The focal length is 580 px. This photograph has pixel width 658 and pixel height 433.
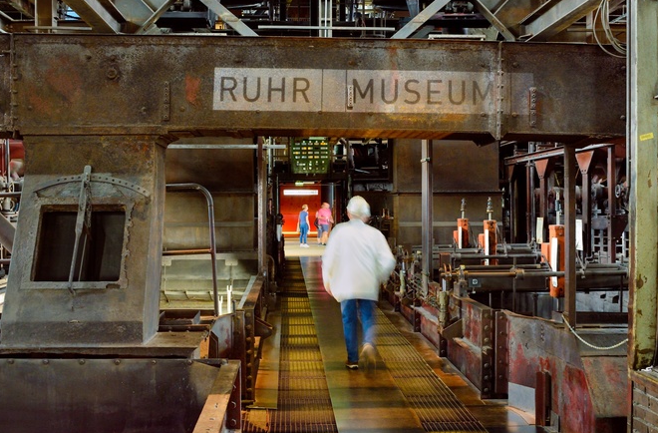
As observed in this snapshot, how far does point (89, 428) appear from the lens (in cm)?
416

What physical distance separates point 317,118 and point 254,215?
7.68m

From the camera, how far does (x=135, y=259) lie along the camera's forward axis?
4478 mm

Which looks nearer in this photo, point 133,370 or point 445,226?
point 133,370

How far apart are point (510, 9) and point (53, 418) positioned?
204 inches

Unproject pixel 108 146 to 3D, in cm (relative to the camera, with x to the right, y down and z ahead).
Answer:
(-176, -56, 461)

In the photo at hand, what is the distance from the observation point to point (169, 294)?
38.3 ft

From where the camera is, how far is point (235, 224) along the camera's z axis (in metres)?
12.1

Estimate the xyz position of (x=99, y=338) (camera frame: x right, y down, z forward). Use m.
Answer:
(-1.73, 0.92, 4.36)

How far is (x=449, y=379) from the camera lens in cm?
702

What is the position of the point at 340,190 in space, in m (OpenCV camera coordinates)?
(0.43, -0.99, 21.73)

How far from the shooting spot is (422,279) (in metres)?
9.38

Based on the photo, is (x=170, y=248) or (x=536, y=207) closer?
(x=170, y=248)

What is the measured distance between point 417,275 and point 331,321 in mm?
1661

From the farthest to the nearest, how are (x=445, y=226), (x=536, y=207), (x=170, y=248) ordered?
(x=536, y=207) > (x=445, y=226) > (x=170, y=248)

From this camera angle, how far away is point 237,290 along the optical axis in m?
11.7

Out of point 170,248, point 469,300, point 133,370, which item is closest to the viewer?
point 133,370

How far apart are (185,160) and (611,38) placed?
9174 millimetres

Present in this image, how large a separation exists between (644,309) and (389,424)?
2.43 metres

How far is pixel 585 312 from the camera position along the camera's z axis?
7.95 meters

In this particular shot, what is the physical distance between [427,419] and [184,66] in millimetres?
3864

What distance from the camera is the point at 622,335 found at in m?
6.03

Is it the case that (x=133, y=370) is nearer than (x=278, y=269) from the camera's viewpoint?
Yes
